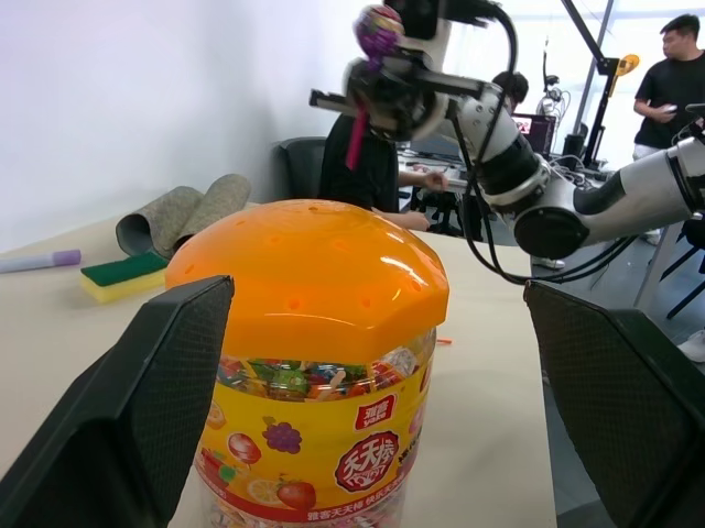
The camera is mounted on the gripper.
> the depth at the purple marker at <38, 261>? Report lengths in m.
0.638 m
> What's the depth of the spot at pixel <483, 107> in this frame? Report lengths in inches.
13.5 in
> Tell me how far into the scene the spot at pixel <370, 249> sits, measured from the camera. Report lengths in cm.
17.4 cm
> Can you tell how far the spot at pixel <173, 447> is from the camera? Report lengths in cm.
6.9 cm
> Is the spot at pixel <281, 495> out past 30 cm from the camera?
no
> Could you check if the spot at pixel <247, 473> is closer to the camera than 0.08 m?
no
